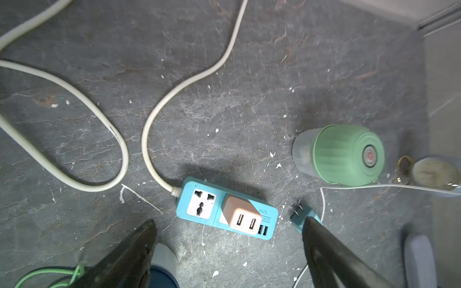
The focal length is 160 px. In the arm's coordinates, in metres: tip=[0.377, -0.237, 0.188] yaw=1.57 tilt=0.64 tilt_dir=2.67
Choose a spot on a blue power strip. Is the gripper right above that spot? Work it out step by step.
Blue power strip: at (192, 184)
Where the gripper would land: (197, 184)
Offset right in the image ≈ -0.007 m
Offset up in the image ≈ 0.001 m
Image right, in the arm's axes = (cos(yaw), sin(yaw)) = (cos(1.57), sin(1.57)) = (0.001, 1.000)
Image up, in the arm's axes = (-sin(yaw), cos(yaw)) = (-1.000, 0.001)
Move = offset right * image right + offset up * image up = -0.007 * (0.001, 1.000) + 0.001 * (-1.000, 0.001) = (-0.001, -0.007) m
Target = tip + move = (0.377, -0.237) + (-0.001, -0.007) = (0.376, -0.244) m
Distance to move = sqrt((-0.001)^2 + (-0.007)^2) = 0.007 m
Lined up (within 0.02 m)? 0.007 < 0.02, so yes
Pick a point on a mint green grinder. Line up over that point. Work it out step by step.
Mint green grinder: at (338, 153)
Where the gripper would land: (197, 184)
Offset right in the image ≈ 0.183 m
Offset up in the image ≈ 0.041 m
Image right, in the arm's axes = (cos(yaw), sin(yaw)) = (cos(1.57), sin(1.57)) = (0.001, 1.000)
Image up, in the arm's axes = (-sin(yaw), cos(yaw)) = (-1.000, 0.001)
Move = offset right * image right + offset up * image up = 0.183 * (0.001, 1.000) + 0.041 * (-1.000, 0.001) = (-0.041, 0.183) m
Target = tip + move = (0.377, -0.237) + (-0.041, 0.183) = (0.336, -0.054) m
Distance to move = sqrt((-0.041)^2 + 0.183^2) = 0.188 m
Lined up to begin with (within 0.02 m)? 0.188 >= 0.02, so no
